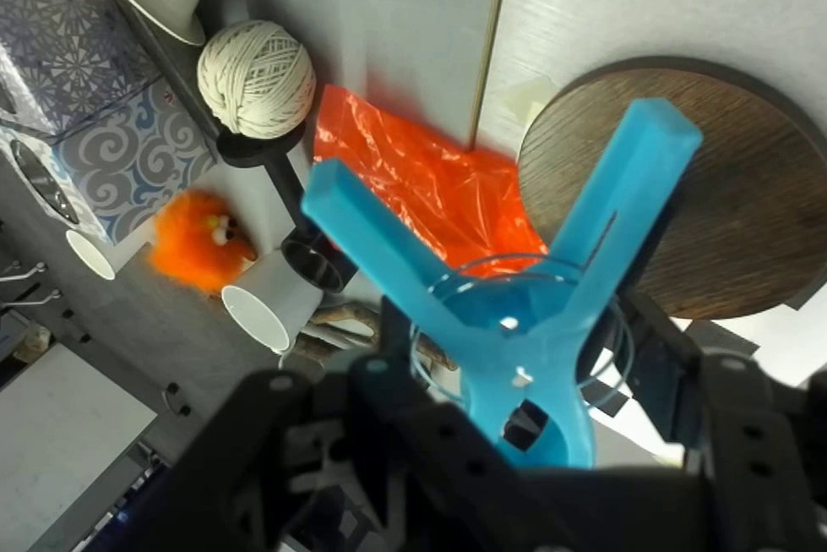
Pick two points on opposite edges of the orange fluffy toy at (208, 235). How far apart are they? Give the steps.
Physical span ≈ 10.3 cm
Edges: (163, 275), (234, 213)
Apparent span = √((234 − 163)² + (275 − 213)²) = 94 px
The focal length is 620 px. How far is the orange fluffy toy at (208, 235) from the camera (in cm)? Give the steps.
Distance = focal length × physical span ÷ apparent span = 620 × 10.3 ÷ 94 = 67.9 cm
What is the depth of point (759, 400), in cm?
10.9
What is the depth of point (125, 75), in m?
0.486
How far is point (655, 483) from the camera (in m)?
0.094
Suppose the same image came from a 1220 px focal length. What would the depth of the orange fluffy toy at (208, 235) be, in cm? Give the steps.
Distance = focal length × physical span ÷ apparent span = 1220 × 10.3 ÷ 94 = 133.7 cm
